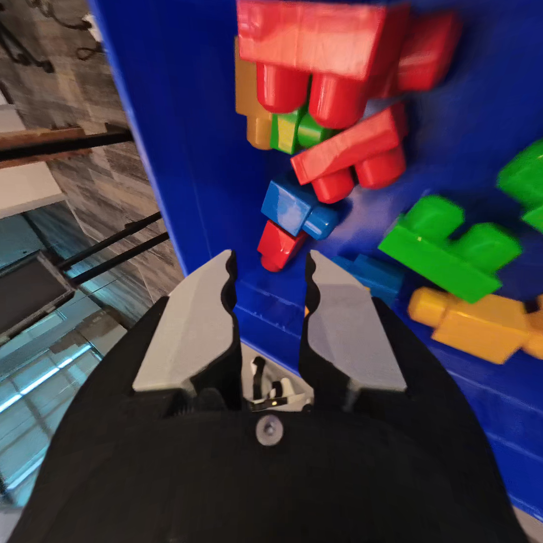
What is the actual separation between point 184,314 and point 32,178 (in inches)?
157.28

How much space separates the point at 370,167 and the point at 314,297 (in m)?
0.09

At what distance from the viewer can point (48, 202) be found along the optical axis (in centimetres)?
285.0

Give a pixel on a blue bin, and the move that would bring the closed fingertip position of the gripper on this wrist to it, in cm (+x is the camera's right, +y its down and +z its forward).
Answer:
[191, 147], offset (-5.1, -6.9, 0.2)

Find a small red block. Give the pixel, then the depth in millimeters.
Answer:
(277, 245), 203 millimeters

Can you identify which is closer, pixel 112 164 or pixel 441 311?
pixel 441 311

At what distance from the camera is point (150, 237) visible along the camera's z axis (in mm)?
2188

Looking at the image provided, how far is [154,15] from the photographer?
107mm

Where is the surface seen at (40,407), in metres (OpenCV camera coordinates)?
(-4.178, 2.464, 4.122)

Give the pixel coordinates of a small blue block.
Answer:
(293, 210)

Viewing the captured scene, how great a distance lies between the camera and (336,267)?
110 mm

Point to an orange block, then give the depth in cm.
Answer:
(476, 326), 14.2 cm

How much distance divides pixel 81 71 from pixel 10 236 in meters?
4.11

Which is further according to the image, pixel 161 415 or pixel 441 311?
pixel 441 311

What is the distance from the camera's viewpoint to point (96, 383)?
62 millimetres

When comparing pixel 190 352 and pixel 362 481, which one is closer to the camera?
pixel 362 481

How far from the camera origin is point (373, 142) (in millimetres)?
121

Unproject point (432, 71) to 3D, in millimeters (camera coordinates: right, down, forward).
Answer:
(71, -88, 100)

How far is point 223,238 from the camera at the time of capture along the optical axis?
0.20 meters

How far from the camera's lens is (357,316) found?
0.08 m

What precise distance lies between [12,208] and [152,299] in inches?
71.75
